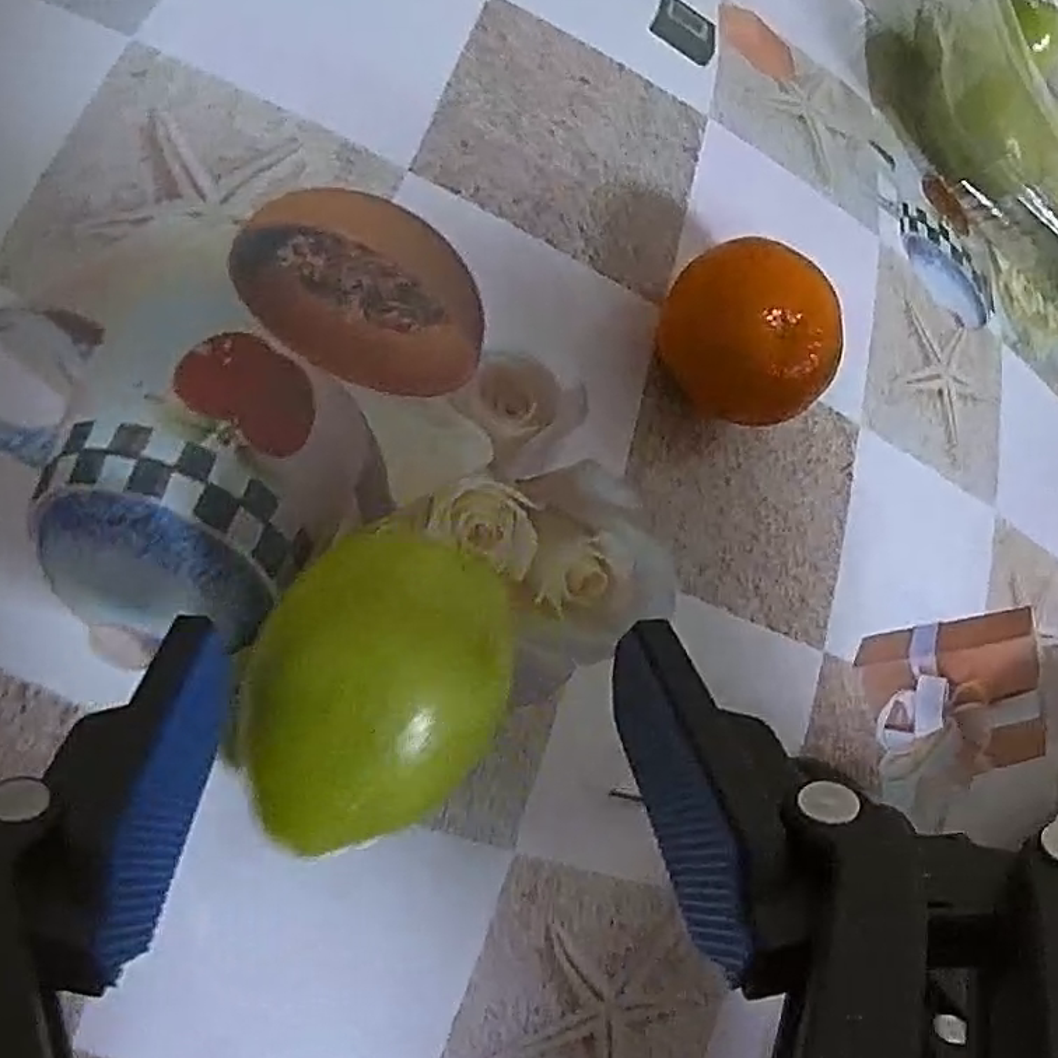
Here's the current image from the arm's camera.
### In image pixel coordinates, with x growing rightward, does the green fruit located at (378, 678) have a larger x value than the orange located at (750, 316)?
no

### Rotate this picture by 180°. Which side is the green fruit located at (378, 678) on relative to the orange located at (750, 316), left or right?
right

